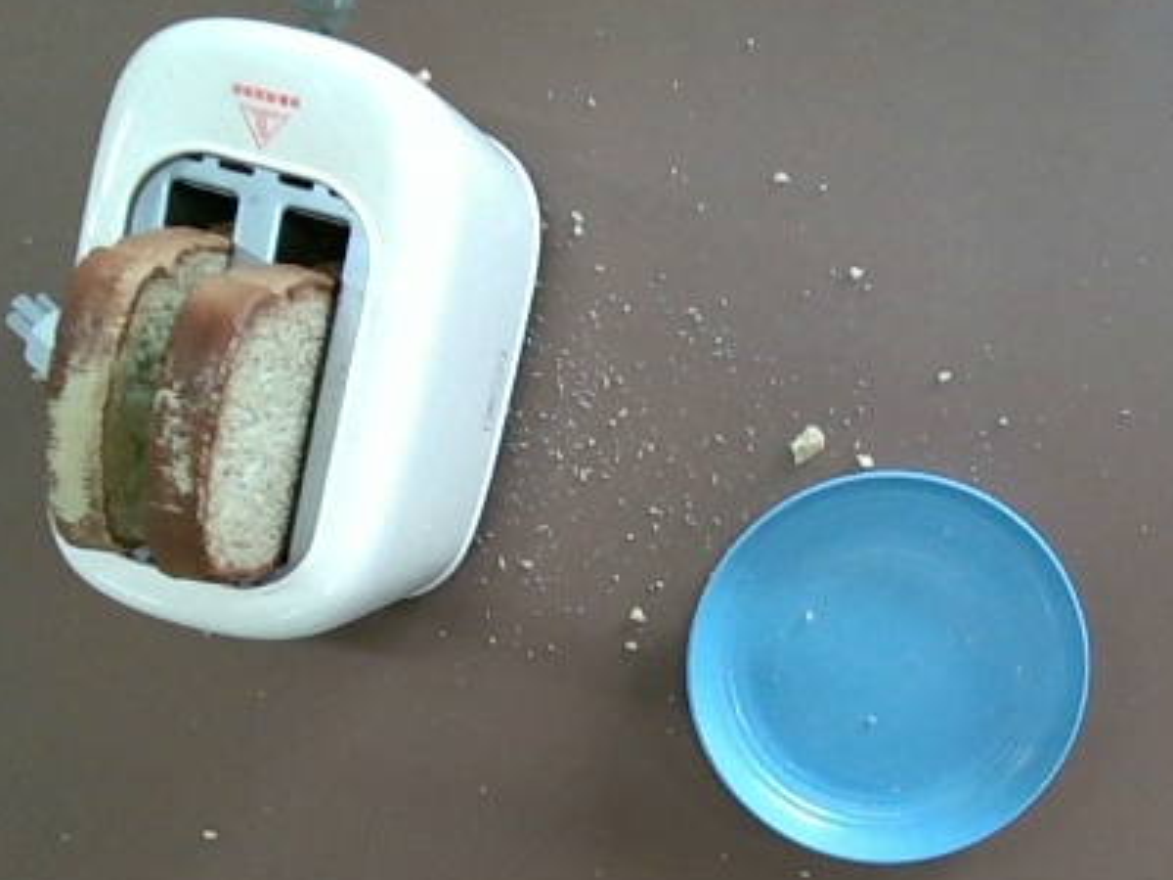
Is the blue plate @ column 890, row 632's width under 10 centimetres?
No.
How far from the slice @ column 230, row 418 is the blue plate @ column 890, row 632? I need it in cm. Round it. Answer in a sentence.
Measured in 3D, the distance from the blue plate @ column 890, row 632 to the slice @ column 230, row 418 is 33 centimetres.
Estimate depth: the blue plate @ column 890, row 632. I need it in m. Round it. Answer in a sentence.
The camera sees the blue plate @ column 890, row 632 at a depth of 0.57 metres.
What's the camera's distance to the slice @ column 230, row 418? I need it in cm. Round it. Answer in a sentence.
The camera is separated from the slice @ column 230, row 418 by 35 centimetres.
